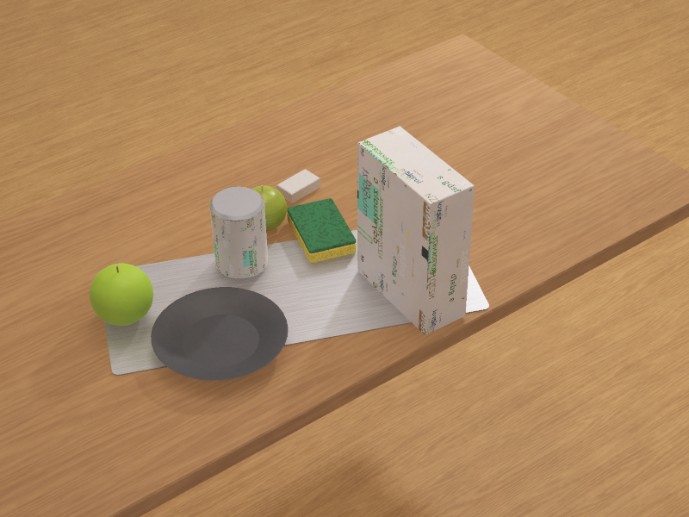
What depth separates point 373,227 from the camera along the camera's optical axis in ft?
5.503

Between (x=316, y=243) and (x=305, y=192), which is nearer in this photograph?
(x=316, y=243)

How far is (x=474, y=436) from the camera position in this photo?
8.042ft

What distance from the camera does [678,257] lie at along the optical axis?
2.862m

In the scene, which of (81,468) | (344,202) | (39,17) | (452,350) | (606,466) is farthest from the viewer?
(39,17)

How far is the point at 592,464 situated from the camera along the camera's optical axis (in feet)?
7.853

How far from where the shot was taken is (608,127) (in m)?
2.038

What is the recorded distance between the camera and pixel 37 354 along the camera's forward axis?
1646 mm

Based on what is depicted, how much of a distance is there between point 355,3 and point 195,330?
229.3 centimetres

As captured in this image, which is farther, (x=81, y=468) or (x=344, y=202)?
(x=344, y=202)

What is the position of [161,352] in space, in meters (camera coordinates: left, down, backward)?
(0.233, 0.120, -1.619)

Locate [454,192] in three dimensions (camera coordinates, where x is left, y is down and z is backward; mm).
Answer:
(-134, -80, -1543)

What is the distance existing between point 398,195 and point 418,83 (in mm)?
604

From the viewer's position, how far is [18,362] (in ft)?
5.366

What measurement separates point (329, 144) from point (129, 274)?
0.485 metres

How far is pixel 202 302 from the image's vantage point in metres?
1.699

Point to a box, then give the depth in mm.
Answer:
(413, 228), 1584 mm

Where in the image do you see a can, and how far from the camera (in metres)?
(238, 232), 1.697 metres

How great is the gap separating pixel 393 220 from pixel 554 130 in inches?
20.40
